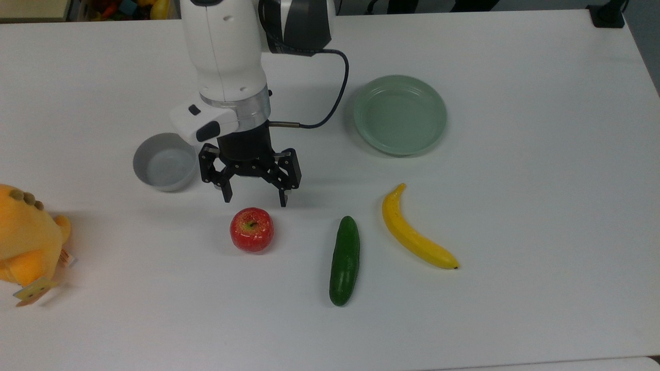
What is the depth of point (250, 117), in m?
0.585
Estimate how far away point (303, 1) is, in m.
0.563
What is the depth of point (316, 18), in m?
0.569
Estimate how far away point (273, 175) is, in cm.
68.4
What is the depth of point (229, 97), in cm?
55.6
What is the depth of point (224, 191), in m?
0.722
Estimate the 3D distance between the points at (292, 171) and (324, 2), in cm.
23.5
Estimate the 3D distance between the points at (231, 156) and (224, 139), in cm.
2.9
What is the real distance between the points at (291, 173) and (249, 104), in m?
0.138
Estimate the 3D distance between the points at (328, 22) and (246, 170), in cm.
24.2
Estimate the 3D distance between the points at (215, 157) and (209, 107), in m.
0.127
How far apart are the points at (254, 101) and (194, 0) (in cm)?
13.5
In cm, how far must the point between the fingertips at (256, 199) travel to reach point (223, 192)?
5.3
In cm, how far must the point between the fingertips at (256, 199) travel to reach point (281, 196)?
5.4
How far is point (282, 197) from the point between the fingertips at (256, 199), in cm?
5.5
